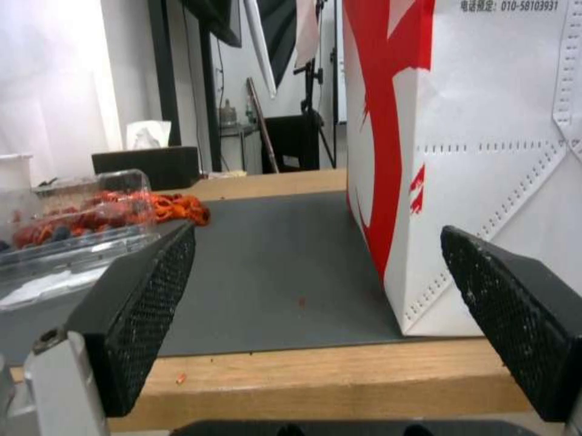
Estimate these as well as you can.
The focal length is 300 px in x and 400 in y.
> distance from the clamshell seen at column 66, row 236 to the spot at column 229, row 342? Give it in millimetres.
295 mm
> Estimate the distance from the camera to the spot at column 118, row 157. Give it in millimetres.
710 mm
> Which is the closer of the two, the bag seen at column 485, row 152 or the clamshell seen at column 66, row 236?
The bag
